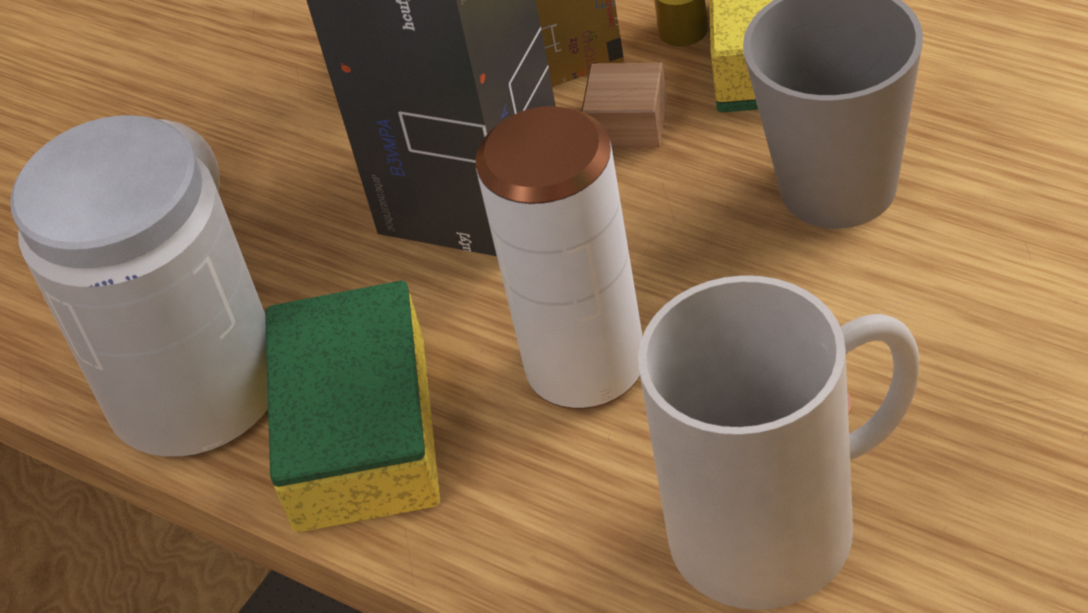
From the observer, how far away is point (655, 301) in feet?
2.773

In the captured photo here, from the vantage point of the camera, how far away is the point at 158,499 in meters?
0.826

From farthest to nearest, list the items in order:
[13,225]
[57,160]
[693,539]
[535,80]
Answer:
[13,225] > [535,80] > [57,160] > [693,539]

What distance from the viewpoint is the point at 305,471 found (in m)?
0.760

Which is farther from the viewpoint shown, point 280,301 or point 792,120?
point 280,301

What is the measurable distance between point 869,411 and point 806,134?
122mm

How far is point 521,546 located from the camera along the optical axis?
767mm

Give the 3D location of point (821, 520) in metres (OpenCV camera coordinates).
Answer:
(0.103, 0.080, 0.701)

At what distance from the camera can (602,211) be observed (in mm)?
730

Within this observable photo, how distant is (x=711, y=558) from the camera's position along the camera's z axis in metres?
0.714

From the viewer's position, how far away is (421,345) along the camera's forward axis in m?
0.835

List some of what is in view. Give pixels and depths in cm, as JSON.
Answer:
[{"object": "cap", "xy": [681, 21], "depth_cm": 94.5}, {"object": "cup", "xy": [835, 134], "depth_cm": 80.4}]

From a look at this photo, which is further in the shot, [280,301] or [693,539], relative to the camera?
[280,301]

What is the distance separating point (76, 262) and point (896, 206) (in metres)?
0.368

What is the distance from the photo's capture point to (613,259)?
752 millimetres

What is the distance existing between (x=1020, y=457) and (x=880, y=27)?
0.203 meters

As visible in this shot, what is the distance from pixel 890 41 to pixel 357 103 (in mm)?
237

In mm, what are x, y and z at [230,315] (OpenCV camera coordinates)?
(-130, 4, 783)
